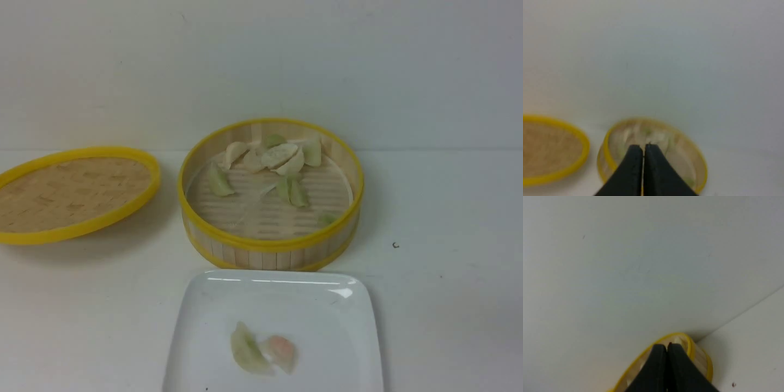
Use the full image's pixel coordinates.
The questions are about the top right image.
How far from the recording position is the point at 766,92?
0.689 meters

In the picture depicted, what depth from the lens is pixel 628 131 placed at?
617 millimetres

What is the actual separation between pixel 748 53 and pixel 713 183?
0.345 meters

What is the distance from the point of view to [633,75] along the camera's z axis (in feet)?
1.927

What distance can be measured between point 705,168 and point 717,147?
0.771ft

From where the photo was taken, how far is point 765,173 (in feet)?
2.601

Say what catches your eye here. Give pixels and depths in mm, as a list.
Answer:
- basket (698, 161): 622 mm

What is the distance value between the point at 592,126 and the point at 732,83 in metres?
0.385

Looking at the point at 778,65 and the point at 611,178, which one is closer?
the point at 611,178

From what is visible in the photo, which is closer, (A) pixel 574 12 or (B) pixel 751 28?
(A) pixel 574 12

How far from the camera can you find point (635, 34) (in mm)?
528

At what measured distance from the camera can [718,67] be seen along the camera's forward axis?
61.6 centimetres

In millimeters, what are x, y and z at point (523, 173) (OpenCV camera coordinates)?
(-225, 131, 412)

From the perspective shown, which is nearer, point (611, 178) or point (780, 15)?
point (611, 178)

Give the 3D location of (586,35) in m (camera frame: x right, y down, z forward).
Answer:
(-0.141, -0.131, 0.510)

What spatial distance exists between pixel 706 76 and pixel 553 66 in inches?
14.42

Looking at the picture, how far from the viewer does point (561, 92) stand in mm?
584

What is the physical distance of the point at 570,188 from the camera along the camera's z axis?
48.3 cm
